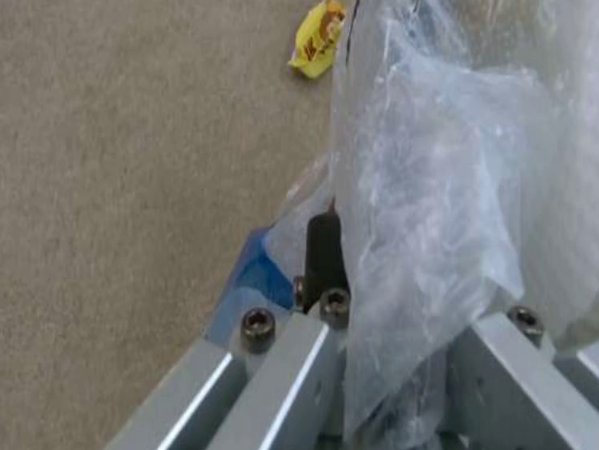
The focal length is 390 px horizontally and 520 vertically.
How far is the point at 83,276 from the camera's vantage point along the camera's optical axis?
0.341 m

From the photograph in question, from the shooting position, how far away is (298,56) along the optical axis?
43.3cm

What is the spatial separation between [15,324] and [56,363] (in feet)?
0.133

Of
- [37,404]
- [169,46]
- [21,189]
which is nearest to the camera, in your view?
[37,404]

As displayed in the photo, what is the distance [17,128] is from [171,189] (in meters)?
0.145

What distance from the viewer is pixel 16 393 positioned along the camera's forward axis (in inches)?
12.05

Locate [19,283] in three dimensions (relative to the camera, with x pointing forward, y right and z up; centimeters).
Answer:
(33.1, -22.7, -3.5)

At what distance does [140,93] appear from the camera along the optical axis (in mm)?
403

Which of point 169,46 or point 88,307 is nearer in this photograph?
point 88,307

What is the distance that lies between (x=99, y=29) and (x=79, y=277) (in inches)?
8.11

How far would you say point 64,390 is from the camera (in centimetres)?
31.2

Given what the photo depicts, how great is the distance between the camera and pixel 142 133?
1.283ft

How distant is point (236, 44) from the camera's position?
442 millimetres

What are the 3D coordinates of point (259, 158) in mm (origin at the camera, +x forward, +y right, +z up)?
(404, -41, 52)

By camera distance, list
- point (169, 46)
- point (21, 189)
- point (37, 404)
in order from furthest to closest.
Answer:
point (169, 46) → point (21, 189) → point (37, 404)

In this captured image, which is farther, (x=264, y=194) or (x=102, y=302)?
(x=264, y=194)

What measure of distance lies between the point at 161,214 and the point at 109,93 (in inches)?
4.48

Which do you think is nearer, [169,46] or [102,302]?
[102,302]

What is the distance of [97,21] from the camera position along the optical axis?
421mm

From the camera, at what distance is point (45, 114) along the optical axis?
0.380 metres

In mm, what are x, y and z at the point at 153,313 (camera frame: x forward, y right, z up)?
(342, -124, -57)

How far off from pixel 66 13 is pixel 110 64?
2.63 inches

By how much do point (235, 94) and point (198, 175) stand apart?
3.27 inches
